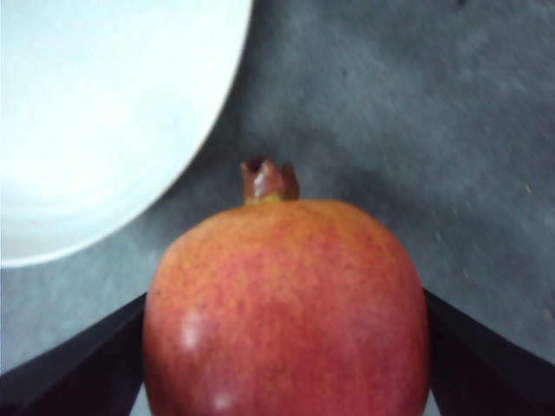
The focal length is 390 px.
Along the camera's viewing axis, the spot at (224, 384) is 0.070 m out.
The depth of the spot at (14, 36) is 0.152 m.
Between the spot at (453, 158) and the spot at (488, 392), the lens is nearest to the spot at (488, 392).
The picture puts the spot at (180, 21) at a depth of 0.140 m.
